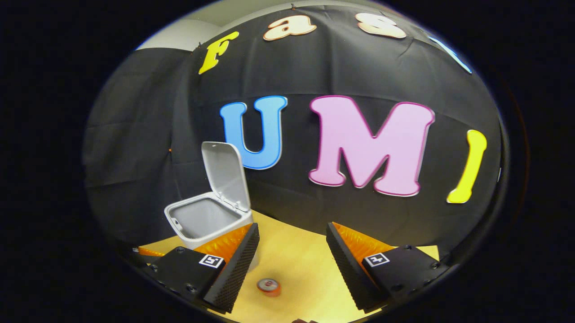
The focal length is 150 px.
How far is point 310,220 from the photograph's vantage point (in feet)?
1.824

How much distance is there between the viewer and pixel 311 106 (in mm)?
387

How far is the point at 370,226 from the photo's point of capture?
0.414 meters

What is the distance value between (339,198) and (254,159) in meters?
0.355

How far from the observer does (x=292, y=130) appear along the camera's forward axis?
1.462 feet

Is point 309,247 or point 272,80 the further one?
point 309,247

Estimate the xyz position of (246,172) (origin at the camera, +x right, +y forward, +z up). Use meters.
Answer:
(-0.193, 0.615, -0.035)

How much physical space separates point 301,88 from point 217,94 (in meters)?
0.429

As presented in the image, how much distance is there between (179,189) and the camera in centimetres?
66.7

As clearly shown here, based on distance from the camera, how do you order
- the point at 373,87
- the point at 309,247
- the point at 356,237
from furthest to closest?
the point at 309,247, the point at 373,87, the point at 356,237

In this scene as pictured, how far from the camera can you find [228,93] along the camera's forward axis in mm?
514

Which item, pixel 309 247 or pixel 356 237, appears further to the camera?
pixel 309 247

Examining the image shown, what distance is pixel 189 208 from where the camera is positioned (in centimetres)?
35.5

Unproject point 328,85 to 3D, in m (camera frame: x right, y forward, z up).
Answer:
(0.112, 0.346, 0.263)

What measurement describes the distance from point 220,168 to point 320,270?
1.665 ft

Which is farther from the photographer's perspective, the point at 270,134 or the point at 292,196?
the point at 292,196

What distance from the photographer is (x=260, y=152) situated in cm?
52.7

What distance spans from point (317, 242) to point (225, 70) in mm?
983

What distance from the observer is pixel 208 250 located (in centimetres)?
7.9

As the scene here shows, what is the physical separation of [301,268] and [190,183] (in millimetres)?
790

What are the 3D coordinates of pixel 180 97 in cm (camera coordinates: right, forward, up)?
(-65.8, 57.4, 46.6)

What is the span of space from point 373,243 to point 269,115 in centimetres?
48.0

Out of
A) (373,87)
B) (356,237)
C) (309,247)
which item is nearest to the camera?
(356,237)
